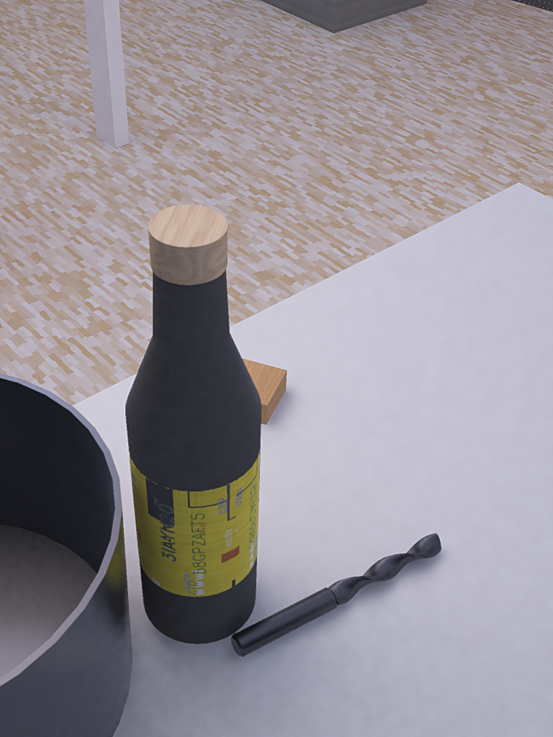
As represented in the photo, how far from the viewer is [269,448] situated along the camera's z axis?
600 mm

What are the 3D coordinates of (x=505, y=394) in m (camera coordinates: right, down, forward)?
(0.153, 0.017, 0.646)

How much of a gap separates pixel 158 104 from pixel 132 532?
2.23 m

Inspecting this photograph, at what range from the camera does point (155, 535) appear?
44.5 centimetres

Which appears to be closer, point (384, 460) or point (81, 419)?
point (81, 419)

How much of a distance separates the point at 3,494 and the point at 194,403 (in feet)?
0.60

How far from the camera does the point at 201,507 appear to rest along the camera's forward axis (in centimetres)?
42.4

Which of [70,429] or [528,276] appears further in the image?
[528,276]

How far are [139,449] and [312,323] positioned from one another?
30.4cm

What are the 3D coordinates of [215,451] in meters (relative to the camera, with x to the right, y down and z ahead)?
(-0.026, 0.035, 0.404)

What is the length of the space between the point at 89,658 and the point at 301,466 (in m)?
0.23

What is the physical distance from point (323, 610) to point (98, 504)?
0.13 meters

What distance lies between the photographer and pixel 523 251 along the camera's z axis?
2.556 feet

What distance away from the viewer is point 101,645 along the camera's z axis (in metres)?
0.40

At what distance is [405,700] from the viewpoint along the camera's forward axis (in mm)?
471

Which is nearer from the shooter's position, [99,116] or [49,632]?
[49,632]

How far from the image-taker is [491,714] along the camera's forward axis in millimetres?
467

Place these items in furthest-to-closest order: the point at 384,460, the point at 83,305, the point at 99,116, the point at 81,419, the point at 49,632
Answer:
the point at 99,116 → the point at 83,305 → the point at 384,460 → the point at 49,632 → the point at 81,419

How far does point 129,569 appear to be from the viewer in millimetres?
526

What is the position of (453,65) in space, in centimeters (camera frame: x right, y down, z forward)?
(52.8, -90.1, 286.7)

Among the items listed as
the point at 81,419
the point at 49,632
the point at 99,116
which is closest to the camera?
the point at 81,419

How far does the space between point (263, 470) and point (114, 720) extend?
7.23 inches

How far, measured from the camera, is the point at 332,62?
112.54 inches
